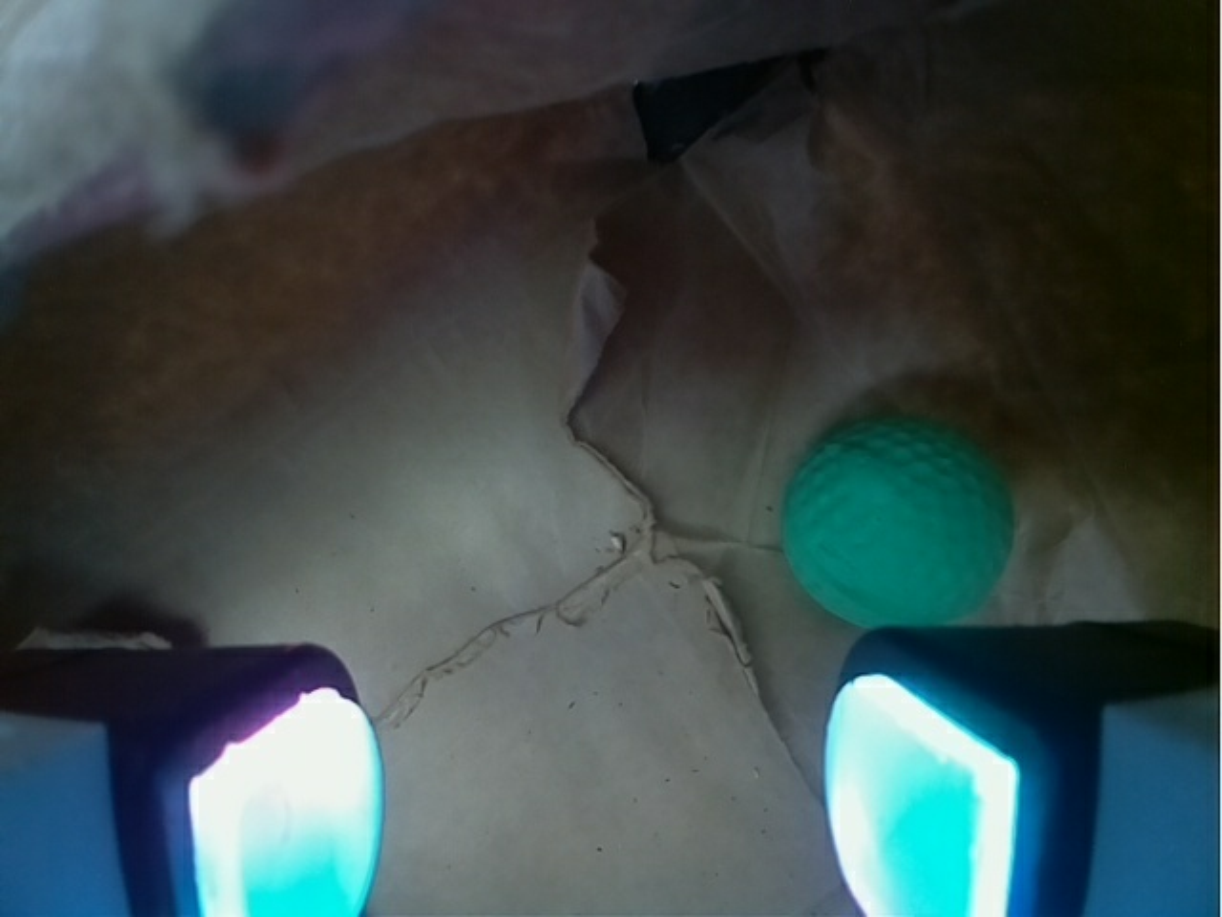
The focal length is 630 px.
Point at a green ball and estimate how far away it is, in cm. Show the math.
Position in the image: (898, 526)
Endpoints: (783, 522), (1012, 522)
Apparent size = 1012 − 783 = 229 px
Real size ≈ 3.8 cm
Depth = focal length × real size ÷ apparent size = 630 × 3.8 ÷ 229 = 10.5 cm
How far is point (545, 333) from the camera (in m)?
0.137
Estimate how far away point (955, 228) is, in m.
0.107
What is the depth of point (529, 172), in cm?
12.7
